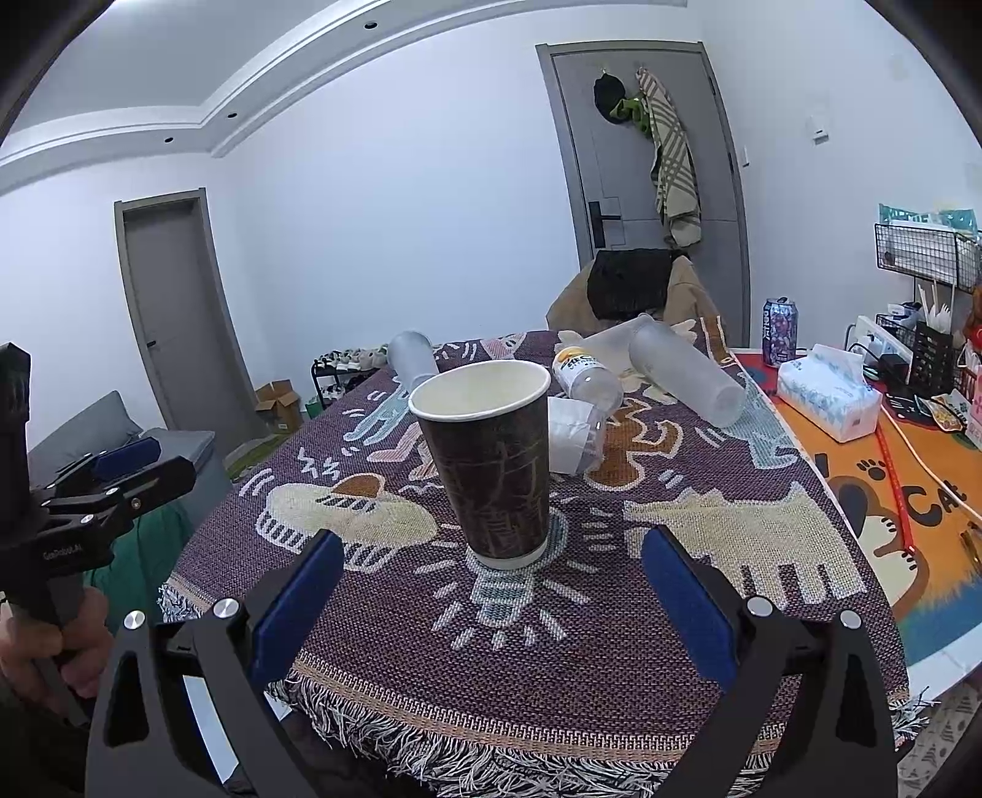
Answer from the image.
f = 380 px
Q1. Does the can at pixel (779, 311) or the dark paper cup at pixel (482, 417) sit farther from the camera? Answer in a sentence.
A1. Of the two, the can at pixel (779, 311) and the dark paper cup at pixel (482, 417), the farther is the can.

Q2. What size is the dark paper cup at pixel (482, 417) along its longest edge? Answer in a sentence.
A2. The longest side of the dark paper cup at pixel (482, 417) is approximately 14.2 cm.

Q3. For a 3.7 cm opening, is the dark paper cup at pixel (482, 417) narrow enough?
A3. No

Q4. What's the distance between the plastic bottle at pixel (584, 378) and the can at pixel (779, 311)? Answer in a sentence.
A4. Going straight from the plastic bottle at pixel (584, 378) to the can at pixel (779, 311) covers 37.1 cm.

